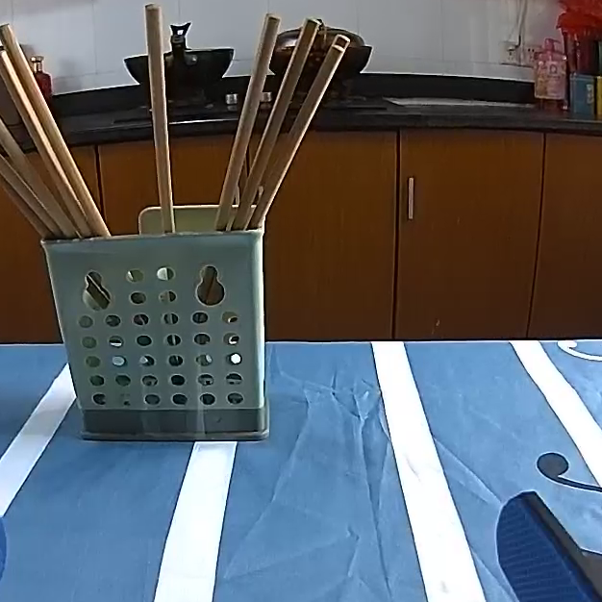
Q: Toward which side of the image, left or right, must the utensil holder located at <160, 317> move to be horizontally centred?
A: right
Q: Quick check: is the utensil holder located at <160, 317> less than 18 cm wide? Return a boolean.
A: True
